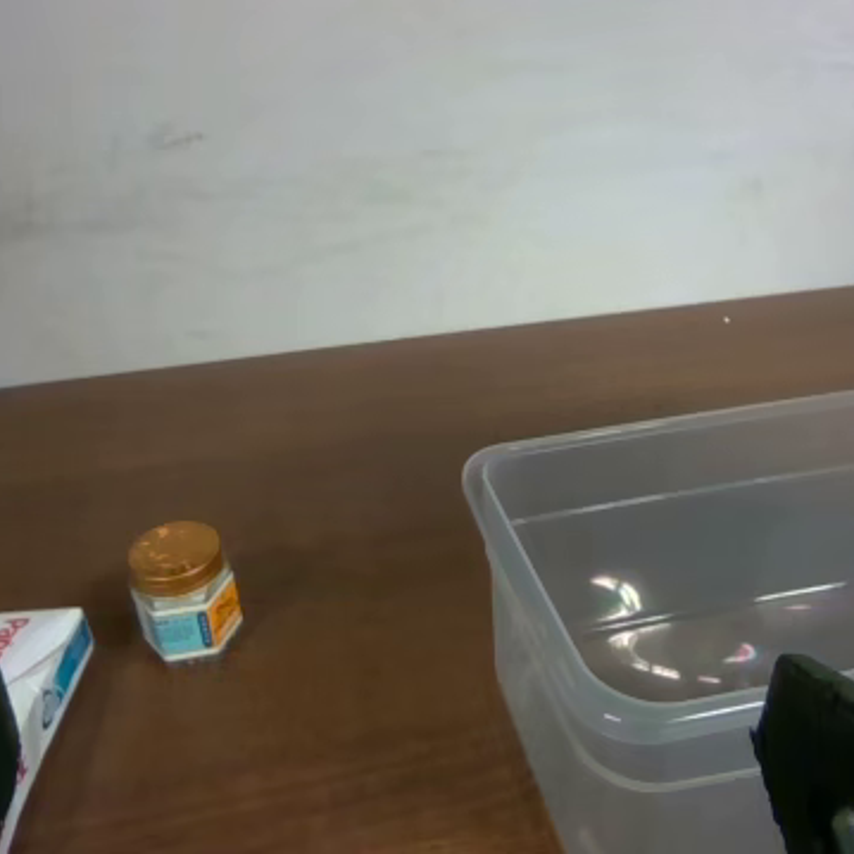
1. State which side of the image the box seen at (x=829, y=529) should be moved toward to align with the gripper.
left
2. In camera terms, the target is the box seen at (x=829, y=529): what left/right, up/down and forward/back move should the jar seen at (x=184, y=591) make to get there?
right by 10.7 in, up by 0.9 in, forward by 0.5 in
